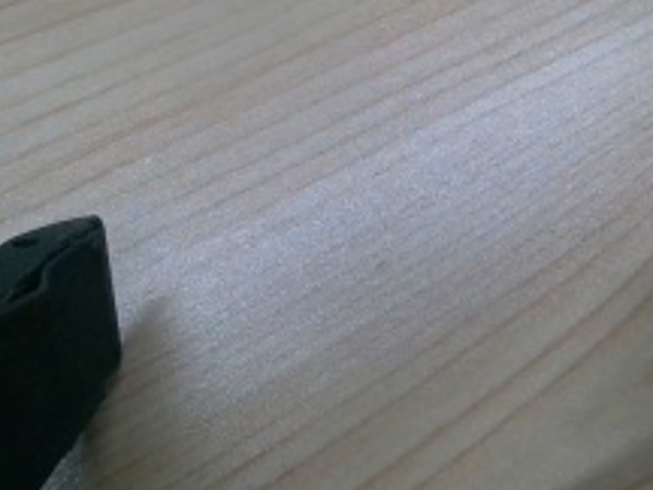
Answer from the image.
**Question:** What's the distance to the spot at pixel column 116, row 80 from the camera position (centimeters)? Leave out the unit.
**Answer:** 12.3

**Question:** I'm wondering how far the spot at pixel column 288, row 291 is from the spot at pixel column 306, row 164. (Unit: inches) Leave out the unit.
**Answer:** 0.9

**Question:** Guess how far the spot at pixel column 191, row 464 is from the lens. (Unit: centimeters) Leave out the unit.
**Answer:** 9.6

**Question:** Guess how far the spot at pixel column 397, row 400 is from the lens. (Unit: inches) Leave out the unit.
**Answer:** 3.9

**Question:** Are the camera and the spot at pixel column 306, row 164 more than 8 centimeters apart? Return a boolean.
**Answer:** True

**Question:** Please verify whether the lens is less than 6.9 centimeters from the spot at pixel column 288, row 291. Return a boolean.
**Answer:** False

